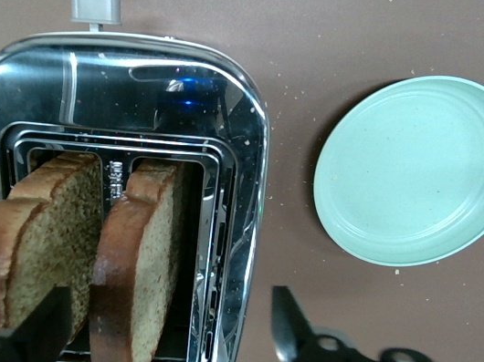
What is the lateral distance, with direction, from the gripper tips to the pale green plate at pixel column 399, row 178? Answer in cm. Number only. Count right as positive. 22.1
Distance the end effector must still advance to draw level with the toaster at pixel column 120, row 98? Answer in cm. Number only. 0.8
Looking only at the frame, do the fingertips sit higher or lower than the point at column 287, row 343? higher
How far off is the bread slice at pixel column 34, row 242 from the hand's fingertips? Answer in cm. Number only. 6.7
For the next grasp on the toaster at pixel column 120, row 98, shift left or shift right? left
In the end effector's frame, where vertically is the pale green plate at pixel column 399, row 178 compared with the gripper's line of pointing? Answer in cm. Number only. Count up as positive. 2.8
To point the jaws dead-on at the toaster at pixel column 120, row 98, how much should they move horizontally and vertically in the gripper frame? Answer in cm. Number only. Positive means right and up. -2.4, 9.1
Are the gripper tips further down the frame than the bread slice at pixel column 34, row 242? yes
